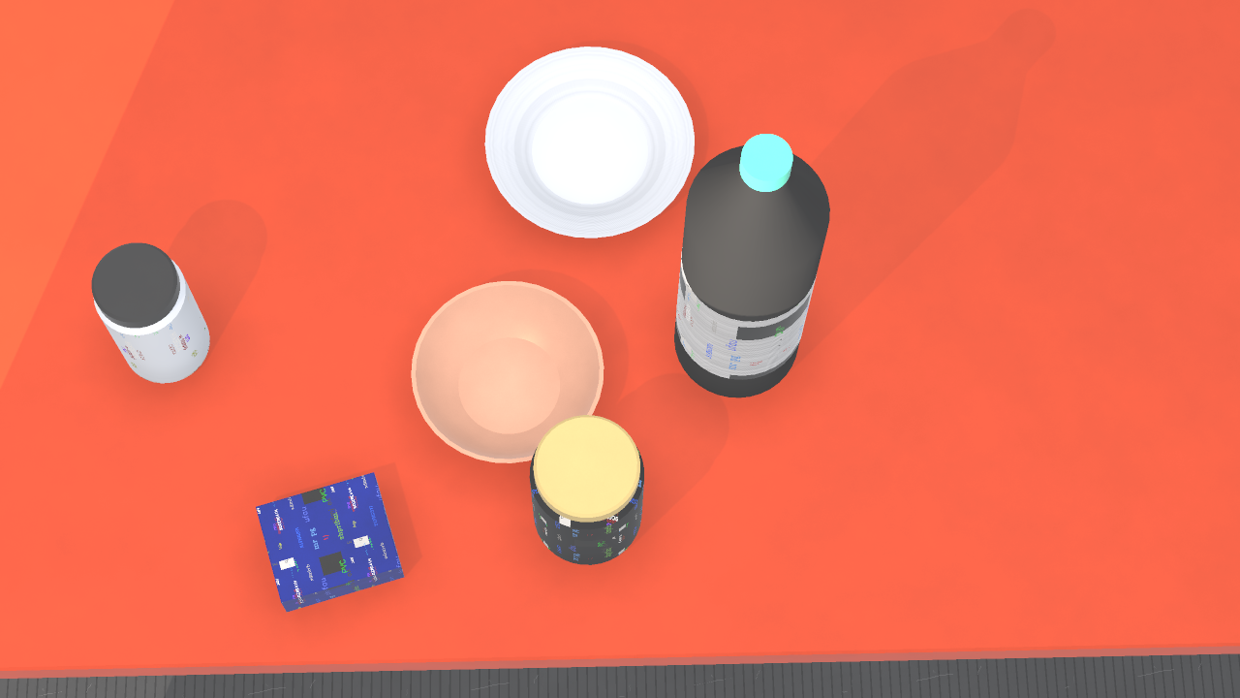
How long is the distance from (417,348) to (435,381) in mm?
28

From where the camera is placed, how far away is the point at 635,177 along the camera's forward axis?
164.2 cm

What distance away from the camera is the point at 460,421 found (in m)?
1.57

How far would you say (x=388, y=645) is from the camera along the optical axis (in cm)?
153.1

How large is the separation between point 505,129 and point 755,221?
1.148ft

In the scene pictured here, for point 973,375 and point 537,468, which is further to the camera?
point 973,375

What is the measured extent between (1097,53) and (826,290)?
279 mm

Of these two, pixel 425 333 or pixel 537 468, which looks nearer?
pixel 537 468

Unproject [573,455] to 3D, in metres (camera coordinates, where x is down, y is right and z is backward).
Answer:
(0.068, -0.029, -1.452)

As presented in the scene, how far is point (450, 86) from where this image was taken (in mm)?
1669

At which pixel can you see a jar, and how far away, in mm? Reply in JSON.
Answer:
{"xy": [150, 312], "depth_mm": 1476}

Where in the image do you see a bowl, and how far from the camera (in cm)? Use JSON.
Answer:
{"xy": [505, 369], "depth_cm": 159.2}

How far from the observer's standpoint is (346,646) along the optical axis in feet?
5.02

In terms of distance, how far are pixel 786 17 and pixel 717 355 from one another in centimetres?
31.0

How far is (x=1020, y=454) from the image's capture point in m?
1.58

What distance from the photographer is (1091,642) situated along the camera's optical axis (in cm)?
153.6

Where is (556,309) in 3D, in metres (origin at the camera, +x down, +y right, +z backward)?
(-0.027, -0.044, -1.584)

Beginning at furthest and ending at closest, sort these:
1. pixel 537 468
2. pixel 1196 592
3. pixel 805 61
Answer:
pixel 805 61
pixel 1196 592
pixel 537 468

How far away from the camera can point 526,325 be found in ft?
5.24
